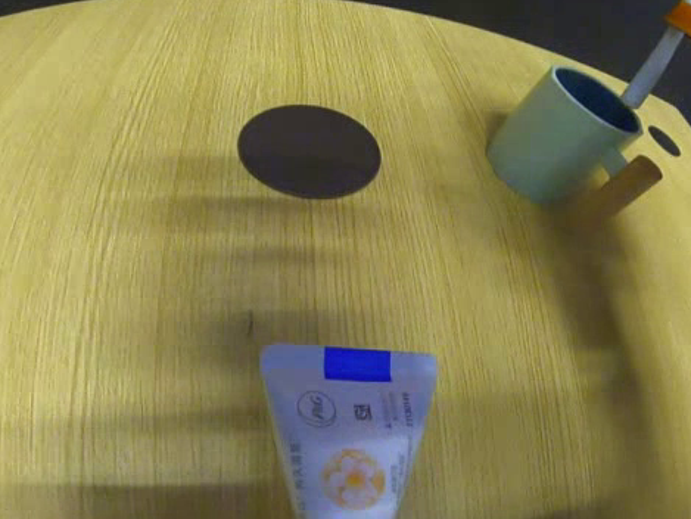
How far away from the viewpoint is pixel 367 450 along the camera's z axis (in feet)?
0.386

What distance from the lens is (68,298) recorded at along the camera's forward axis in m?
0.206

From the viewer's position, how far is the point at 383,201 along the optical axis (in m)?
0.288

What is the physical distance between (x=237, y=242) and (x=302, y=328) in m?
0.064

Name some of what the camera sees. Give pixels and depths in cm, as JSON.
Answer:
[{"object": "cup", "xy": [556, 136], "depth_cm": 28.2}]

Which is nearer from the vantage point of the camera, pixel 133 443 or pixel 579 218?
pixel 133 443

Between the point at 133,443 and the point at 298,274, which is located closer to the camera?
the point at 133,443

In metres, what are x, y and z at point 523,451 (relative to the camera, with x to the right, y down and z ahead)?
(0.095, 0.110, 0.215)

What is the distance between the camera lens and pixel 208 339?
0.211 meters

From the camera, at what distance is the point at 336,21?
1.361ft

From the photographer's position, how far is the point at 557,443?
0.223 metres

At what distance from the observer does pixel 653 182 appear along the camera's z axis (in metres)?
0.253

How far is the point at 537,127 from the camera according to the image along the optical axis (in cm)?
29.1

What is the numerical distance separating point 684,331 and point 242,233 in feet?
1.099

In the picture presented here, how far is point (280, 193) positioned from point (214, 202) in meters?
0.039

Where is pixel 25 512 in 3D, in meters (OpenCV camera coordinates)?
(-0.144, 0.114, 0.143)

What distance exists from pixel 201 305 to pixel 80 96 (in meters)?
0.219
